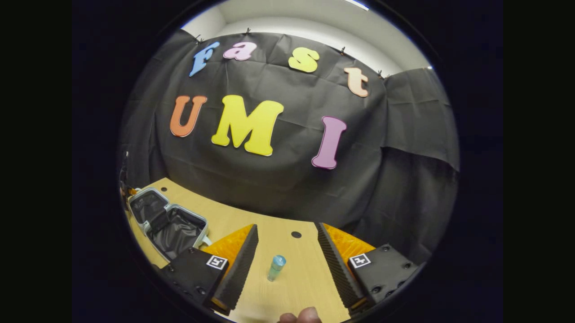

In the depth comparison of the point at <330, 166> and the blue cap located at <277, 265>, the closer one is the blue cap located at <277, 265>.
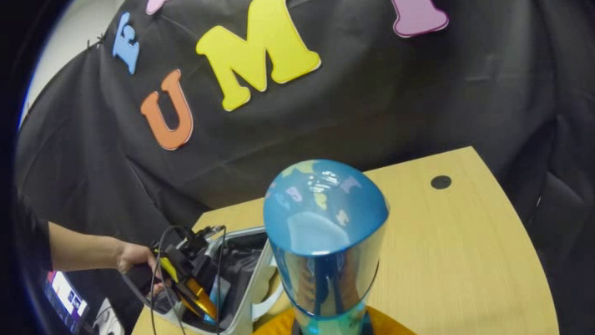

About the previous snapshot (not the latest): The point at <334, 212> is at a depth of 84 cm.
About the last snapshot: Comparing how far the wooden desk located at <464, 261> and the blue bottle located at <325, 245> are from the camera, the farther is the wooden desk.
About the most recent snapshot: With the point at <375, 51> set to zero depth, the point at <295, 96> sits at 13 cm.
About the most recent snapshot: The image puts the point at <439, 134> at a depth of 67 cm.
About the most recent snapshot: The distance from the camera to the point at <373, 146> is 74 cm.
